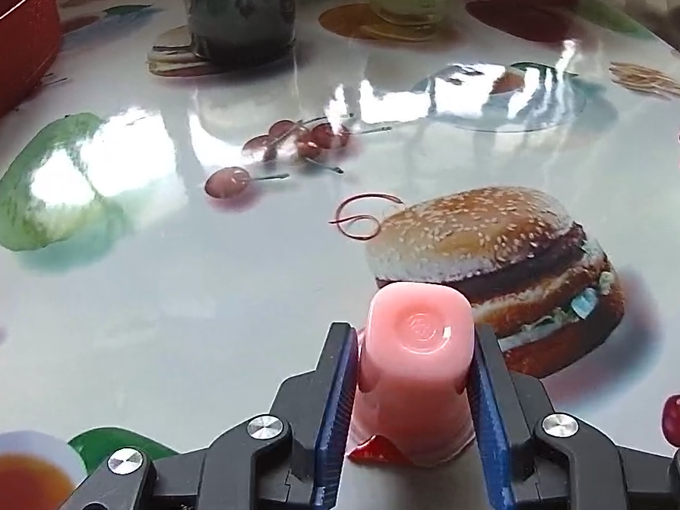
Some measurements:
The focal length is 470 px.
the pink jelly cup near [415, 359] grip opening (centimeters):
2.4
